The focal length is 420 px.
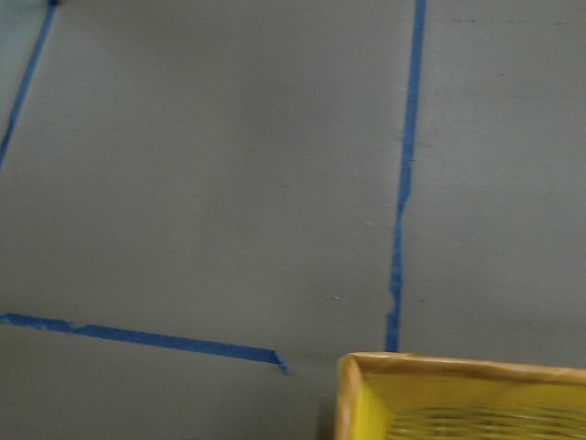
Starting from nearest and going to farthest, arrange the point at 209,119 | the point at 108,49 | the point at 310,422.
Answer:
the point at 310,422
the point at 209,119
the point at 108,49

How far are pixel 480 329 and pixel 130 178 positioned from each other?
13.13 inches

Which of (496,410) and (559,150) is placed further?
(559,150)

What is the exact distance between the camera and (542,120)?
370 millimetres

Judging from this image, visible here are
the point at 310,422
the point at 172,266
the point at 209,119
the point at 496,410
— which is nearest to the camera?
the point at 496,410

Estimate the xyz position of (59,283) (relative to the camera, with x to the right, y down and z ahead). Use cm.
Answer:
(-21.1, 5.9, 38.1)

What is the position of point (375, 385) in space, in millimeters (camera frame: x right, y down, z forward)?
(53, 109, 276)

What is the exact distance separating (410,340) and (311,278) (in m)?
0.092

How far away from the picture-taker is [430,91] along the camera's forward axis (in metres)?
0.391

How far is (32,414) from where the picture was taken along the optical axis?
35.0 cm

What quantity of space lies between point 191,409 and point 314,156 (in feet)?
0.776

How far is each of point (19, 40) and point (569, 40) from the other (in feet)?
1.872

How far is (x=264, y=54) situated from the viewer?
427mm

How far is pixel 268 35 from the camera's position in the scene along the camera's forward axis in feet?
1.422

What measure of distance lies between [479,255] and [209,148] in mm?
257

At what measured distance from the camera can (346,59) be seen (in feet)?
1.356

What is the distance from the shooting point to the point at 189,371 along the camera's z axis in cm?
34.4

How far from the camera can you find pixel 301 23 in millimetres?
433

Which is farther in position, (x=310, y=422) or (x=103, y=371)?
(x=103, y=371)

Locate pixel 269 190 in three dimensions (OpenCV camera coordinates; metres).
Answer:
(-0.022, -0.026, 0.383)

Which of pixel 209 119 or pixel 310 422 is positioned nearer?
pixel 310 422

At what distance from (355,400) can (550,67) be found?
0.339 meters

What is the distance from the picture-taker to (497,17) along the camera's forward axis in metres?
0.406
